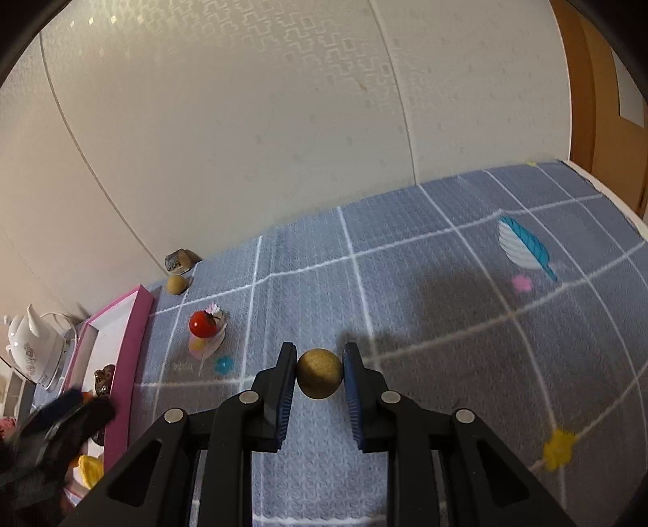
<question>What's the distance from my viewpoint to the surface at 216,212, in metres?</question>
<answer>around 0.290 m</answer>
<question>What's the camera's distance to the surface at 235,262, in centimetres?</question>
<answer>around 29.1 cm</answer>
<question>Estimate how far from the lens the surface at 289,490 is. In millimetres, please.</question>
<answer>around 112 mm</answer>
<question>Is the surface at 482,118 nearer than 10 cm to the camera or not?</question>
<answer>no</answer>
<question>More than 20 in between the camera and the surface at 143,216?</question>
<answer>no</answer>
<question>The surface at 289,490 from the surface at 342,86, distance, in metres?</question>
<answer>around 0.345 m</answer>
